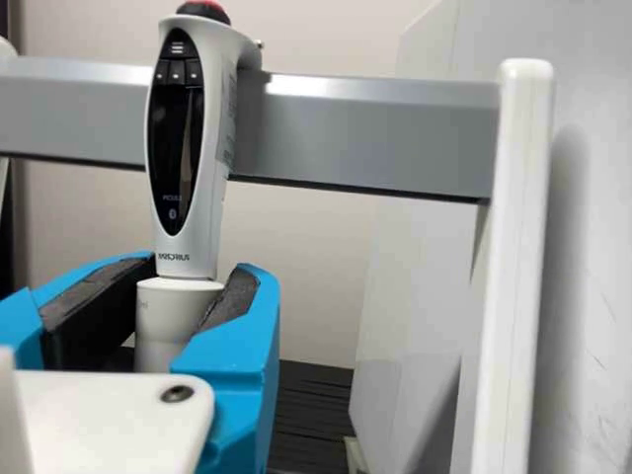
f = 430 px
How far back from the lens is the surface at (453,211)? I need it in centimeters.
30.4 cm
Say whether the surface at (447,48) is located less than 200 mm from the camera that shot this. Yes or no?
No
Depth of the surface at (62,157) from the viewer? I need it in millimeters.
214 mm
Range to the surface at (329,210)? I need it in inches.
30.4 in
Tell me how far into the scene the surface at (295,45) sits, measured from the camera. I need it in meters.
0.743 m
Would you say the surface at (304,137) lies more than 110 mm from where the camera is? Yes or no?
Yes
